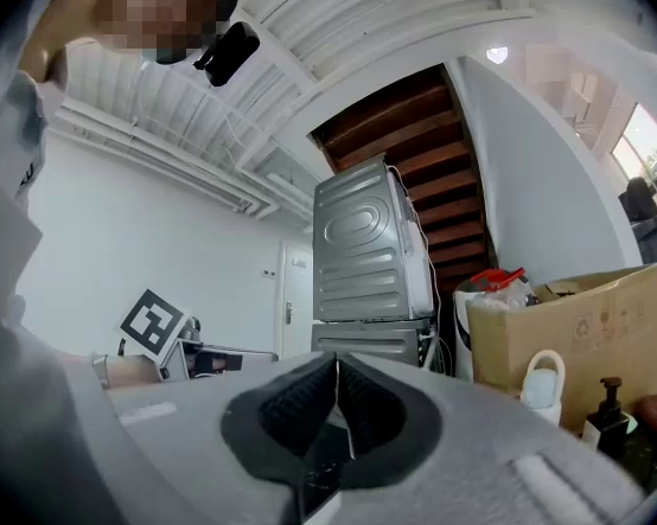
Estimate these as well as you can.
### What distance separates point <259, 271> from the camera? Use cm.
Looks like 233.8 cm.

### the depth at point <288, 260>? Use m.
Roughly 2.780 m from the viewpoint.

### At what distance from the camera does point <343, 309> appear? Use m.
It's about 0.783 m away.

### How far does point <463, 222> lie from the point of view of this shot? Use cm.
Looks like 166.0 cm.

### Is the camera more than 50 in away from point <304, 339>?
yes

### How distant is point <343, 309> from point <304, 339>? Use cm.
Roughly 215.8 cm.

